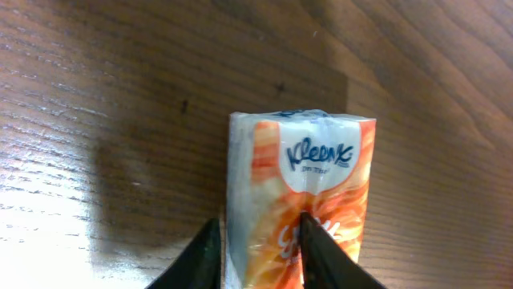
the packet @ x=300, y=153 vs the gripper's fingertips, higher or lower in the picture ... Higher.
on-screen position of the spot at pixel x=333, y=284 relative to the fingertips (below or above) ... Below.
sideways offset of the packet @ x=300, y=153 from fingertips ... Right by 1.5cm.
